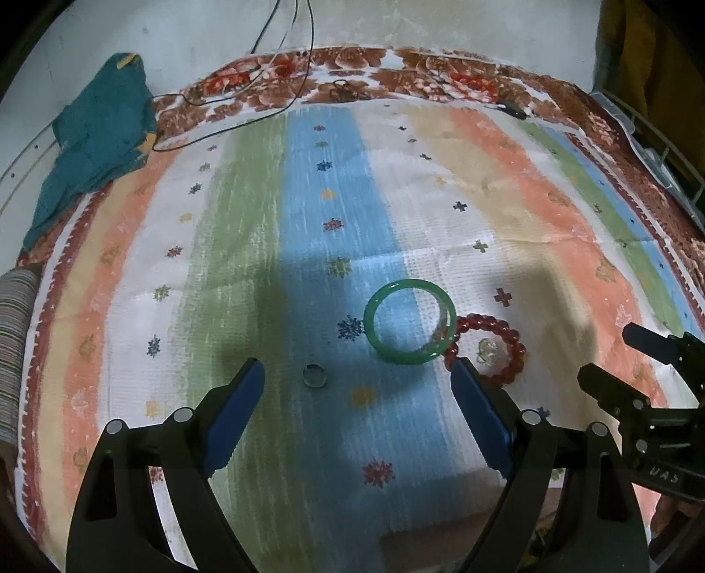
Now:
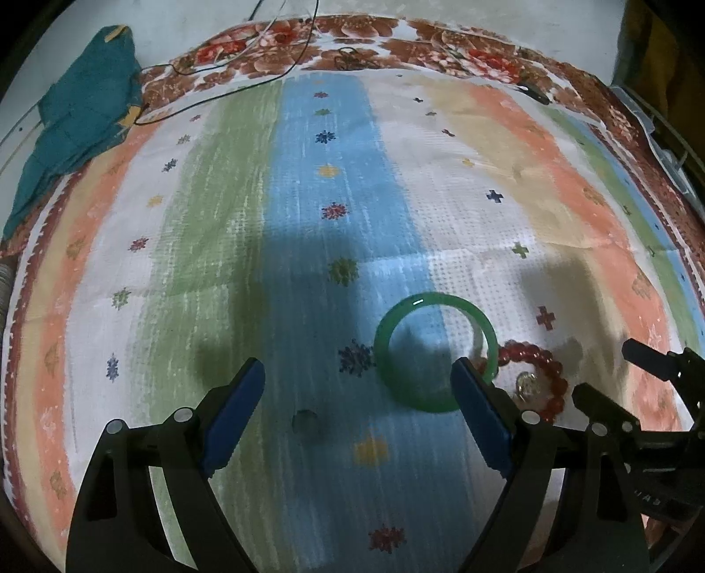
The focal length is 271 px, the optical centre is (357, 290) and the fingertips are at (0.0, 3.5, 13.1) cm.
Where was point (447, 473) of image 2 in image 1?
[424, 415]
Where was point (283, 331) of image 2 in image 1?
[296, 313]
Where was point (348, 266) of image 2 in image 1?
[343, 264]
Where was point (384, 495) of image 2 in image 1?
[374, 432]
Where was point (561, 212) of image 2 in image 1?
[523, 214]
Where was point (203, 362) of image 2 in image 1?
[235, 336]
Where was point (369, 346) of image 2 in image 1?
[360, 319]
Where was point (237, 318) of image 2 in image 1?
[261, 304]
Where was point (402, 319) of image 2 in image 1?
[384, 299]
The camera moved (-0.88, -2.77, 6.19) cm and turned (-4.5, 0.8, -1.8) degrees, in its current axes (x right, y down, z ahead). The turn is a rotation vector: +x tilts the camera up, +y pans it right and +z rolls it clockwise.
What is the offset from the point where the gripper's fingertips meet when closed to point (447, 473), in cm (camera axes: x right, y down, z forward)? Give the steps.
Same point in image 1: (424, 415)
Lens distortion: too large to triangulate
Depth ≈ 12.7 cm
Right of the camera ≈ 5.3 cm
Down from the camera ≈ 10.7 cm
From the fingertips = (right, down, depth) - fingertips = (5.3, 10.7, 12.7) - (0.0, 3.5, 13.1) = (5.3, 7.2, -0.4) cm
Between the fingers? no
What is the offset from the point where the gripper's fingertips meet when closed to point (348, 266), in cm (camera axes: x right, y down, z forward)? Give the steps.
Same point in image 1: (343, 264)
Lens distortion: small
With the camera's turn undone = (343, 264) rotated by (4.5, -0.8, 1.8) degrees = (340, 242)
Shift in y = 242 - 266 = -24 px
Pixels from centre = 242 - 290 = -48 px
Depth = (focal length · move down - pixels from centre · move ahead) / shift = (271 · (-2.77) - (-48) · 6.19) / (-24) = (-750.67 - (-297.12)) / (-24) = -453.55 / (-24) = 18.9 cm
Right of the camera = (x - centre x) · depth / focal length = (348 - 357) · 18.9 / 271 = -0.6 cm
Down from the camera = (y - centre y) · depth / focal length = (266 - 290) · 18.9 / 271 = -1.7 cm
From the fingertips = (right, down, depth) - fingertips = (-0.6, -1.7, 18.9) - (0.0, 3.5, 13.1) = (-0.6, -5.2, 5.8) cm
Between the fingers? no
